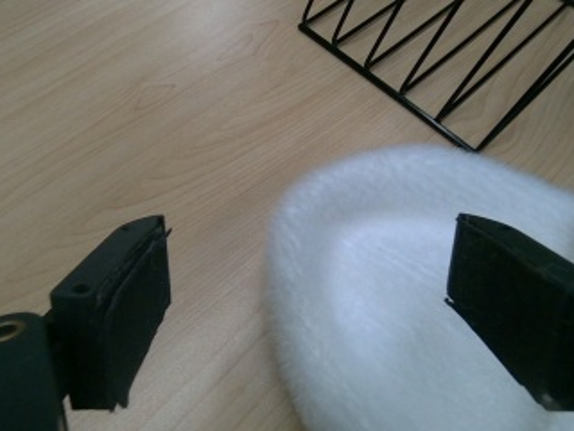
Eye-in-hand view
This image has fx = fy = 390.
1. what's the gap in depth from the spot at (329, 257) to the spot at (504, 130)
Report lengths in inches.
The spot at (504, 130) is 2.3 inches farther back.
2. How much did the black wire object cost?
The photo can't show its price.
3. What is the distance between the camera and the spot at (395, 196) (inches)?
About 8.8 inches from the camera.
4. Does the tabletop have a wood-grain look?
Yes, the tabletop has a light wood-grain look.
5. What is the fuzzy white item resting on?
The fuzzy white item is on the light wooden surface.
